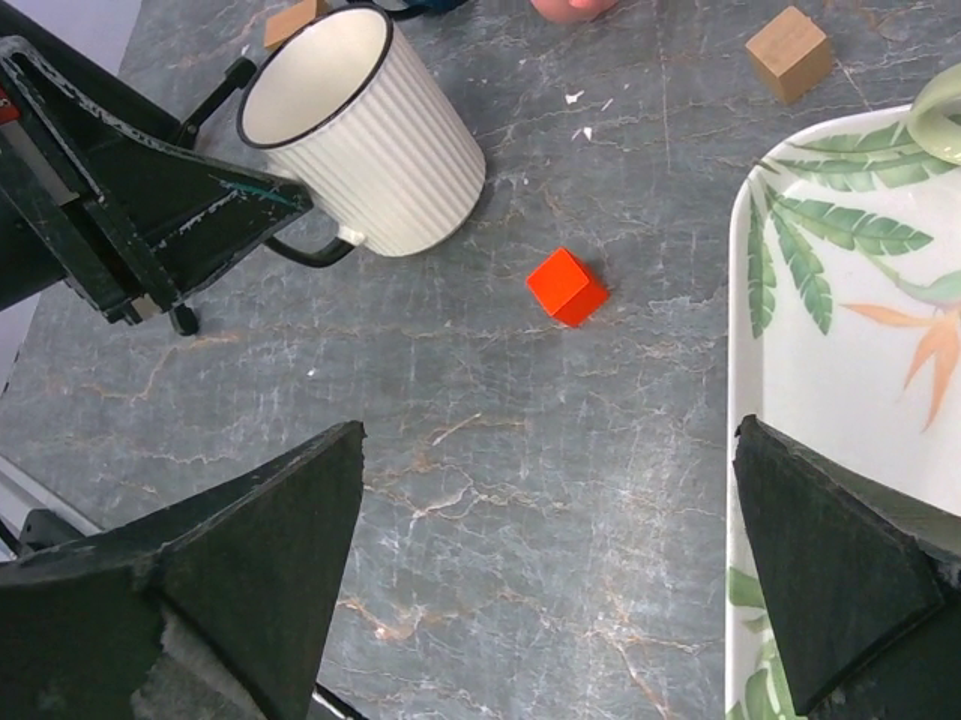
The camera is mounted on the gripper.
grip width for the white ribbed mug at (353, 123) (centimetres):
7.9
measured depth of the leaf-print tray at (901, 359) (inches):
9.9
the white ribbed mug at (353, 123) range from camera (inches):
11.0
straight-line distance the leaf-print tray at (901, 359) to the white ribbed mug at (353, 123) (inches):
9.7
